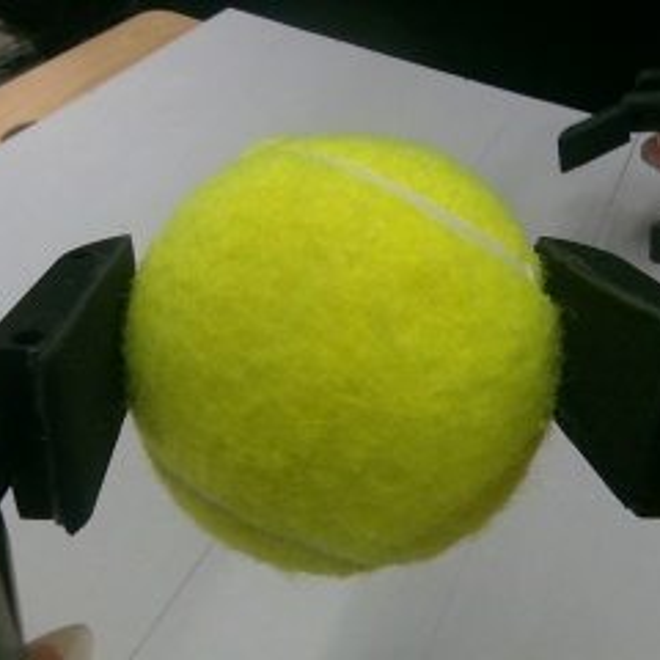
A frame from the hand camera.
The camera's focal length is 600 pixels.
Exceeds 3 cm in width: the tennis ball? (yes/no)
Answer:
yes
